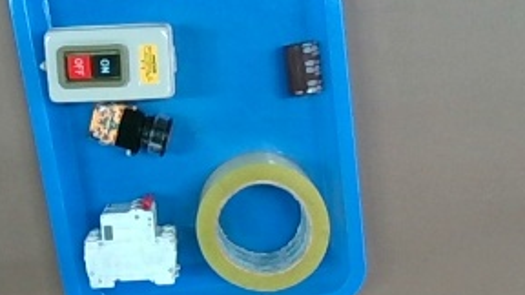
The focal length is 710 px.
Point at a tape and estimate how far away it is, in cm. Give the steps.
Pixel: (254, 270)
Endpoints: (263, 153), (263, 290)
Apparent span = 290 − 153 = 137 px
Actual span ≈ 11.7 cm
Depth = focal length × actual span / apparent span = 710 × 11.7 / 137 = 60.6 cm
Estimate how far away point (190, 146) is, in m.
0.622
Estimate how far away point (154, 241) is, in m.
0.607
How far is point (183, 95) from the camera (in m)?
0.611
